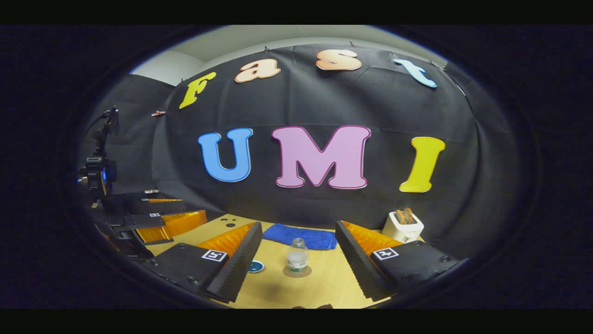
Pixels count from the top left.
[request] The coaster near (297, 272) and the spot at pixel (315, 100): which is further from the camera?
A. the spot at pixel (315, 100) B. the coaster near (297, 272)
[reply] A. the spot at pixel (315, 100)
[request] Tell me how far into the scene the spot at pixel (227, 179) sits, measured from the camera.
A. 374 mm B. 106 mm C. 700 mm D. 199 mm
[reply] C. 700 mm
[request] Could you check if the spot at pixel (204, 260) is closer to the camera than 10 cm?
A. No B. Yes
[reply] B. Yes
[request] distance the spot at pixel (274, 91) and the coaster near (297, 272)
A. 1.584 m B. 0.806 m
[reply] B. 0.806 m
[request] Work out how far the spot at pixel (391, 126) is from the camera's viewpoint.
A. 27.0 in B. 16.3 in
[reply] B. 16.3 in
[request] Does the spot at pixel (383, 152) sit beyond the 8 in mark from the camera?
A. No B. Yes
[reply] B. Yes
